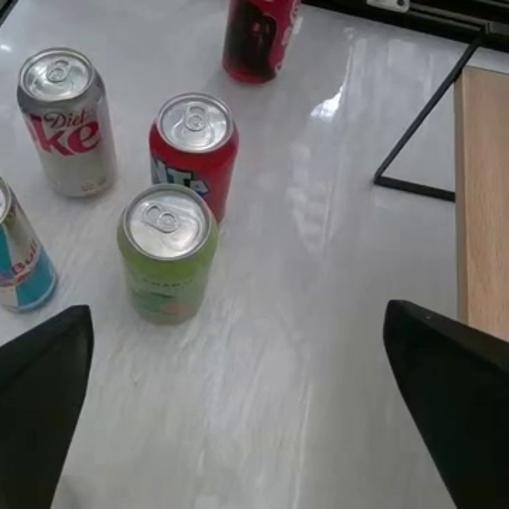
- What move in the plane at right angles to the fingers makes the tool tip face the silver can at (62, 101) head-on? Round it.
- Correction is 11 cm to the left and 4 cm up.
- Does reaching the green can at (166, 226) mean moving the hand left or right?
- Left, judging by the image.
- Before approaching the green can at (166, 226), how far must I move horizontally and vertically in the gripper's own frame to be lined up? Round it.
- To line the gripper up with the green can at (166, 226) in its own frame, it should move 3 cm to the left and 3 cm down.
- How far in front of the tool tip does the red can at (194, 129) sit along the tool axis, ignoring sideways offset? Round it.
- Something like 23 cm.
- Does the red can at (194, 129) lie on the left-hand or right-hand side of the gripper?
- Left, I think.
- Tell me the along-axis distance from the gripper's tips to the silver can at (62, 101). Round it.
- 25 cm forward.
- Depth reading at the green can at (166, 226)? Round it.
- Estimated at 29 cm.
